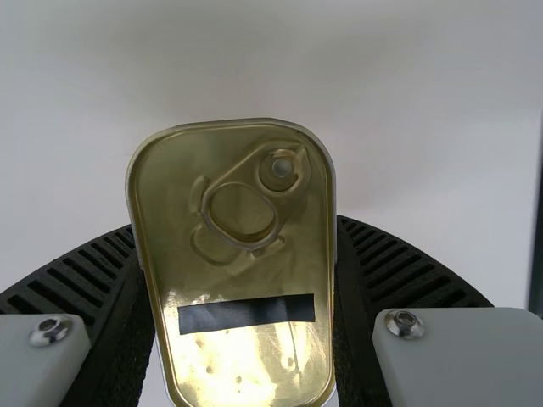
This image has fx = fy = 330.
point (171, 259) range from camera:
9 cm
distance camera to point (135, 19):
20 cm
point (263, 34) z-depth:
20 cm
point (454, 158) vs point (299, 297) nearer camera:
point (299, 297)
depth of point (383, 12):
20 cm
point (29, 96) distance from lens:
21 cm
